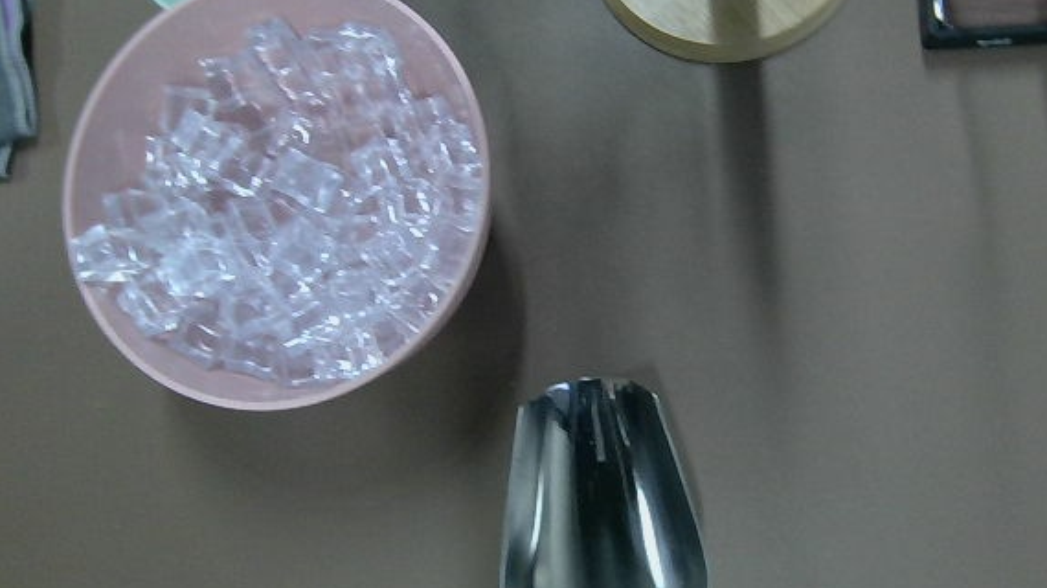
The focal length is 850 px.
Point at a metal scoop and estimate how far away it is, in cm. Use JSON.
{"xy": [605, 572], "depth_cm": 40.6}
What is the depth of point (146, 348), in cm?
38.8
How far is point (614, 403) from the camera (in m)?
0.43
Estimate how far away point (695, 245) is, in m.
0.45
